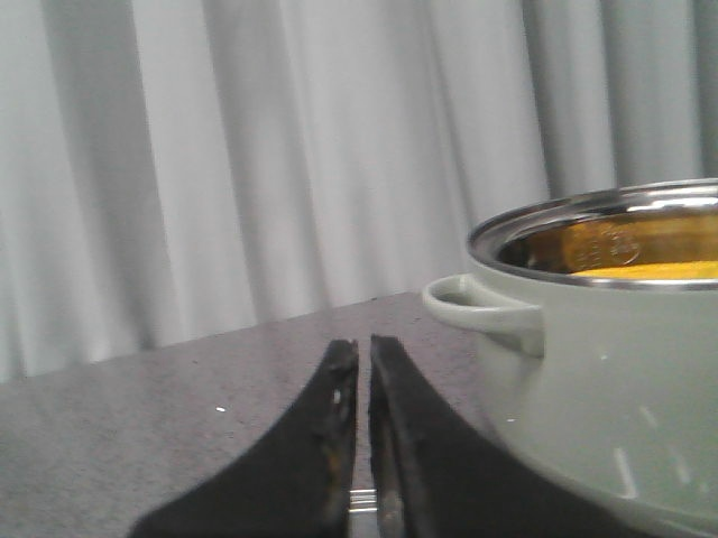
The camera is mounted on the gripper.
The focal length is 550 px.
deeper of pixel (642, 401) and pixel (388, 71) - Pixel (388, 71).
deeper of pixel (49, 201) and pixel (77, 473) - Pixel (49, 201).
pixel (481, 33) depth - 67.6 cm.
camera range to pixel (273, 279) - 71.5 cm.
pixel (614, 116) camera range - 74.0 cm.
